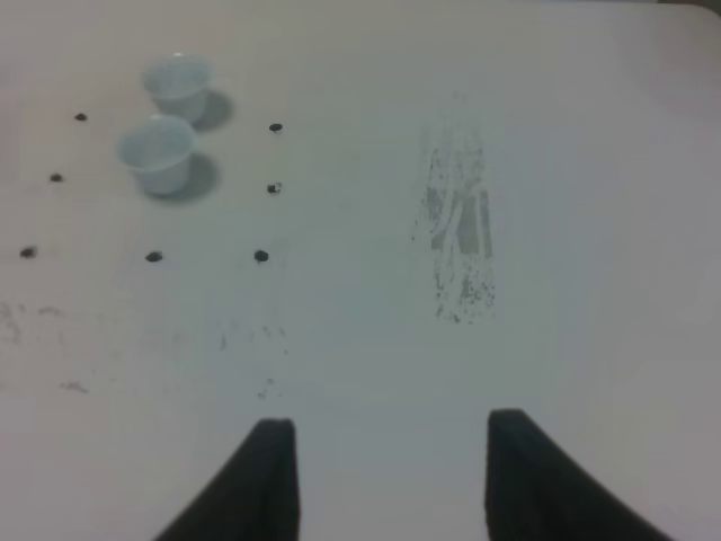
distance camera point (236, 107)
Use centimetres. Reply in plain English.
Looking through the camera, point (236, 107) is about 57.5 centimetres away.
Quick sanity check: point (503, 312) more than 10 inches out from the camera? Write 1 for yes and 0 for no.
1
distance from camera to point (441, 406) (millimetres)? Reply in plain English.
From the viewpoint of this photo, point (441, 406) is 406 millimetres away.
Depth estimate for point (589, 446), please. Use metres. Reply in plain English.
The distance from the camera to point (589, 446) is 0.391 metres.
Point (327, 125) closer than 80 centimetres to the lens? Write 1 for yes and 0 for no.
1
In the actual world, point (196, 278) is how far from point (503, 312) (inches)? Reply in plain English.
The distance from point (196, 278) to point (503, 312) is 8.1 inches.
